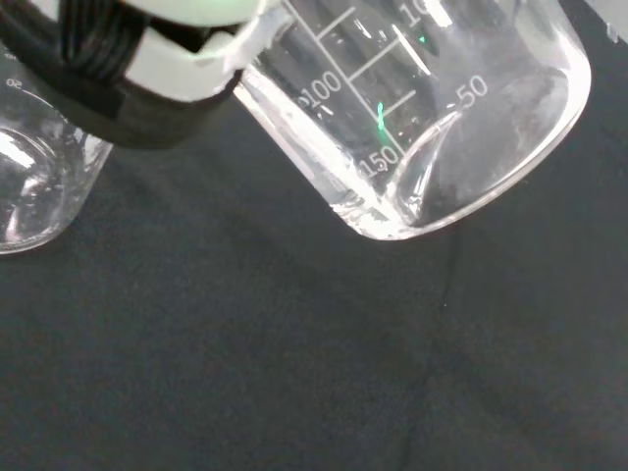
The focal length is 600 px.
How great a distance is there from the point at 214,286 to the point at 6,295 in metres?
0.076

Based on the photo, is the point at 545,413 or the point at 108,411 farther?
the point at 545,413

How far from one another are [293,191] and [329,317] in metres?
0.069

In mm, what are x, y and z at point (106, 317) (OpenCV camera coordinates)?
(-75, 29, 214)

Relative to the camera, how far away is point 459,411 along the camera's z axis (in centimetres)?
28.7

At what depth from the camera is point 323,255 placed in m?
0.289

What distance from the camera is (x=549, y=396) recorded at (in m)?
0.331

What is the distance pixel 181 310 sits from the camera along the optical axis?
0.232m

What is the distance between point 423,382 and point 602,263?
9.25 inches

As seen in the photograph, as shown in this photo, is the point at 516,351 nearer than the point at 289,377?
No

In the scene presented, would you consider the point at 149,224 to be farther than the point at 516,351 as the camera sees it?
No

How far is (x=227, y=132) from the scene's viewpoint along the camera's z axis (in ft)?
0.972

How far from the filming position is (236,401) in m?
0.225

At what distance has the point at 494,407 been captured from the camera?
302 mm

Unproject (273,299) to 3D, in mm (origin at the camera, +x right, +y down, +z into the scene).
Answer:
(-19, 27, 259)

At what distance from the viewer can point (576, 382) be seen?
352mm

